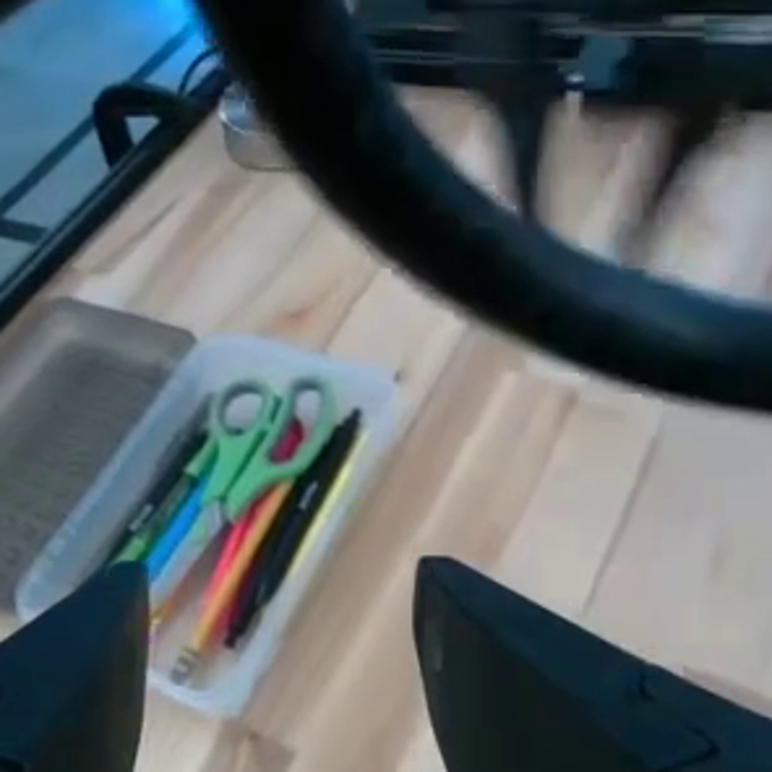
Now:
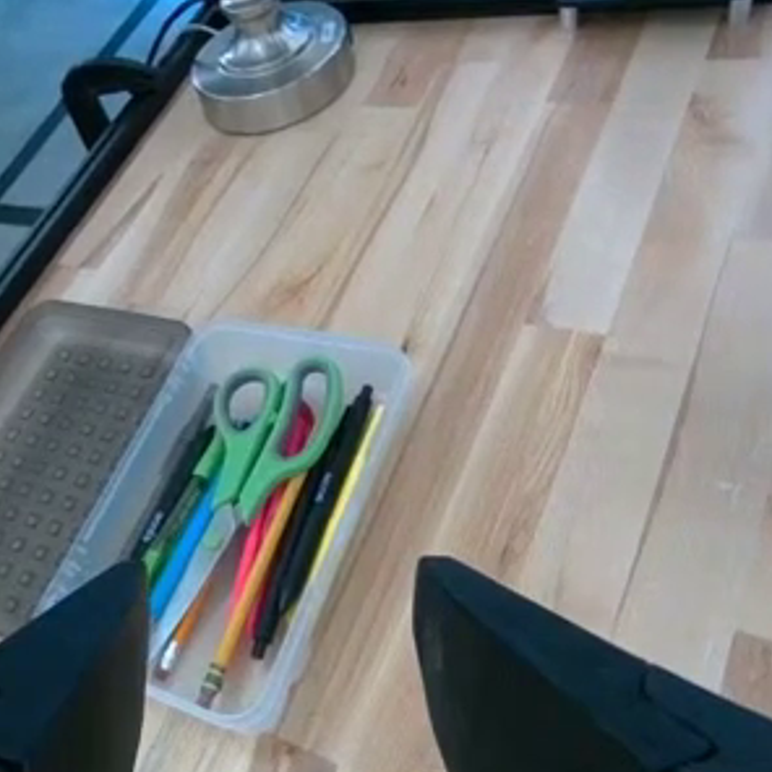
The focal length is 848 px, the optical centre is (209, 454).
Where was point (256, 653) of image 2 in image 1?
[229, 642]
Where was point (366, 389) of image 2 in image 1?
[356, 411]
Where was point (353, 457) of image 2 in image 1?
[338, 471]
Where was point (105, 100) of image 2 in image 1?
[132, 122]
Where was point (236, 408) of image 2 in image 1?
[231, 415]
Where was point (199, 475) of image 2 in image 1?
[189, 473]
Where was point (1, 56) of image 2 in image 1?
[23, 76]
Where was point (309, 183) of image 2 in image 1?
[319, 220]
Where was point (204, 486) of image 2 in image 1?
[194, 483]
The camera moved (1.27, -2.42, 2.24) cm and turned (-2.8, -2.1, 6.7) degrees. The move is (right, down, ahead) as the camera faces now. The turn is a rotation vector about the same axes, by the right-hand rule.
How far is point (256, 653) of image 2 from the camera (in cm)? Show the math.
Same point in image 1: (229, 642)
Lens distortion: small
With the camera's turn undone = (229, 642) rotated by (2.8, 2.1, -6.7) degrees = (279, 594)
Shift in y = 594 - 653 = -59 px
Pixels from centre = 594 - 454 = 140 px
Depth = (focal length * move down - pixels from centre * move ahead) / shift = (848 * (-2.42) - 140 * 2.24) / (-59) = (-2052.16 - 313.6) / (-59) = -2365.76 / (-59) = 40.1 cm
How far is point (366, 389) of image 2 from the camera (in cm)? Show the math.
Same point in image 1: (356, 411)
Lens distortion: small
With the camera's turn undone = (356, 411) rotated by (2.8, 2.1, -6.7) degrees = (380, 350)
Shift in y = 350 - 389 = -39 px
Pixels from centre = 350 - 454 = -104 px
Depth = (focal length * move down - pixels from centre * move ahead) / shift = (848 * (-2.42) - (-104) * 2.24) / (-39) = (-2052.16 - (-232.96)) / (-39) = -1819.2 / (-39) = 46.6 cm
